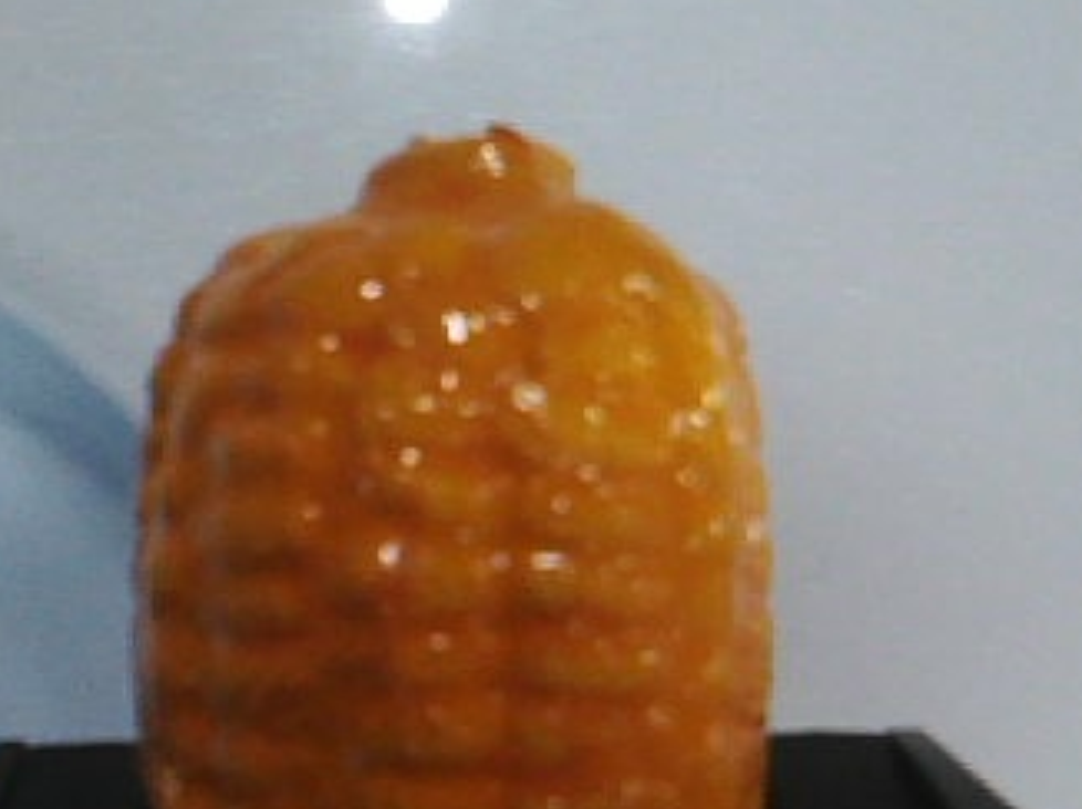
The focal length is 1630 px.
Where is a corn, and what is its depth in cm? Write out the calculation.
Position in the image: (459, 651)
Edge pixels: (141, 692), (765, 692)
Size in the image = 765 − 141 = 624 px
Physical size ≈ 3.7 cm
Depth = focal length × physical size / size in the image = 1630 × 3.7 / 624 = 9.7 cm
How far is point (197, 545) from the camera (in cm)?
9.4
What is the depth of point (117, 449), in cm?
20.0
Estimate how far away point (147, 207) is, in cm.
21.8
